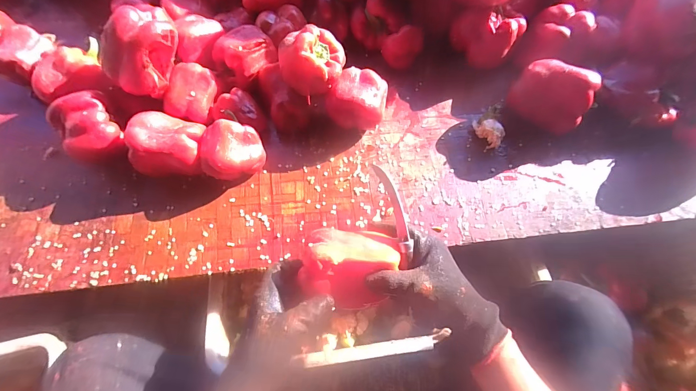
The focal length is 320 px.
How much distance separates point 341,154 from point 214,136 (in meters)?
0.183

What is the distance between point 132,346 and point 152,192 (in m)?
0.211

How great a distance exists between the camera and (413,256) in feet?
1.106

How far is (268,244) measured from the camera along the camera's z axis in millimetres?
449

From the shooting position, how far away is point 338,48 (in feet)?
1.494

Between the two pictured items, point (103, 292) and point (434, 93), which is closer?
point (434, 93)

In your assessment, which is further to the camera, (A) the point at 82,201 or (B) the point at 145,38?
(A) the point at 82,201

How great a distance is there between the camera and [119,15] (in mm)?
414

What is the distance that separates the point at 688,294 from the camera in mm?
580

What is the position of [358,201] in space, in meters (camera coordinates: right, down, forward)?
(0.015, 0.009, 0.469)

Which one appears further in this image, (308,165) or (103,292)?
(103,292)

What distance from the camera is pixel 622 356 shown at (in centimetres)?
31.3

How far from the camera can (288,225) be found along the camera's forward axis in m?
0.459

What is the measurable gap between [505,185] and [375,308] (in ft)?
0.932

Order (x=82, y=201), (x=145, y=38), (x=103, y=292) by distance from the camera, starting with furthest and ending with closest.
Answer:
(x=103, y=292)
(x=82, y=201)
(x=145, y=38)

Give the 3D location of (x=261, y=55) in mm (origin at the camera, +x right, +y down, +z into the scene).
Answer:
(-132, -213, 493)

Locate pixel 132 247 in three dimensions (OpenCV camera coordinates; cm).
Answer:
(-29.9, 7.2, 44.8)

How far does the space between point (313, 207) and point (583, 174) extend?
1.325ft

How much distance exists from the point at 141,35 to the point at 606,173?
67.6 centimetres

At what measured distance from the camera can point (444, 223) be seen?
0.455 meters

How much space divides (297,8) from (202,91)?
205 mm

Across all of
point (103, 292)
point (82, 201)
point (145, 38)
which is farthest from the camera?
point (103, 292)

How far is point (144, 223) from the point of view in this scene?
461mm
